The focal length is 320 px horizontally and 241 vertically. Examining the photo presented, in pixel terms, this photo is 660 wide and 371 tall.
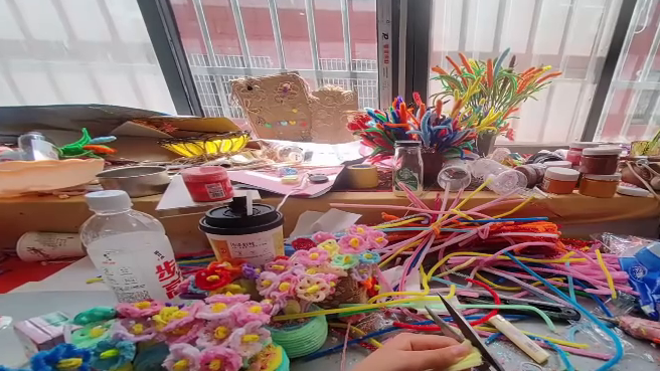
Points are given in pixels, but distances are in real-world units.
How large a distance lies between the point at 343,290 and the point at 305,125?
0.913 meters

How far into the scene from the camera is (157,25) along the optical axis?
1157 mm

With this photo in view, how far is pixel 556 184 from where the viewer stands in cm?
53.3

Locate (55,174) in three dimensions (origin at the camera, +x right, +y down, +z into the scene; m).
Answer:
(-0.460, -0.013, 0.729)

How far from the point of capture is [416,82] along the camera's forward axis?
1055mm

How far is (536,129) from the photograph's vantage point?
3.514 ft

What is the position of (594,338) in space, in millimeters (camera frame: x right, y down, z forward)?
(308, 240, 281)

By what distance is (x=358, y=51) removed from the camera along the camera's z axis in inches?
44.46

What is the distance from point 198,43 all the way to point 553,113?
118.0 centimetres

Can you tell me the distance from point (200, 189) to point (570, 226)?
0.625 meters

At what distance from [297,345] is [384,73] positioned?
1068 millimetres

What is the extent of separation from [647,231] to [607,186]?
6.28 inches

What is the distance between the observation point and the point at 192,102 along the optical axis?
4.099 ft

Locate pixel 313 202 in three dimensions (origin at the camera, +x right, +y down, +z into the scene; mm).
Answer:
(-23, 42, 579)

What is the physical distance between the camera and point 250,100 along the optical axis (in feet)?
3.967

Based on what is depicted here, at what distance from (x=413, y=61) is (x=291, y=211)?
0.802 metres

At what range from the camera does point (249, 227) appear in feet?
1.303

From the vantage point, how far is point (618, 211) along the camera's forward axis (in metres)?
0.481
